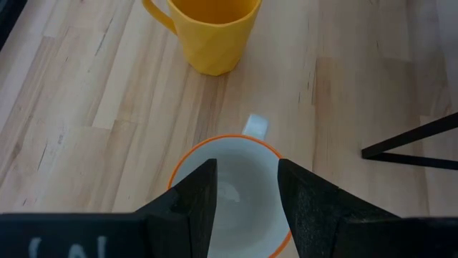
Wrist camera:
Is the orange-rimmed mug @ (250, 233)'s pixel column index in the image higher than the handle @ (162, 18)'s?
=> Yes.
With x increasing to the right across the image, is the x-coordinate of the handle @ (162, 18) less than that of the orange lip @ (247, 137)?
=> Yes.
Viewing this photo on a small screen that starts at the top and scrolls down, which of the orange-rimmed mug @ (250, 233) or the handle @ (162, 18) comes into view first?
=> The handle.
